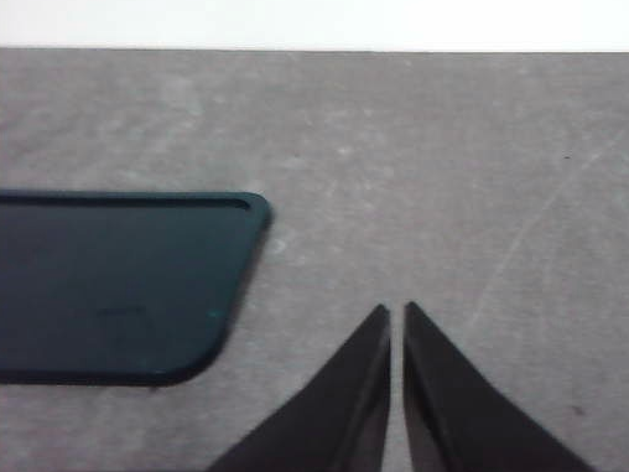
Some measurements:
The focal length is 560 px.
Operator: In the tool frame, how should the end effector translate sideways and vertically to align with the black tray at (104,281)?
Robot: 16.6 centimetres to the left, 9.4 centimetres down
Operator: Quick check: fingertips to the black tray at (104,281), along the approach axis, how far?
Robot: 17.6 centimetres
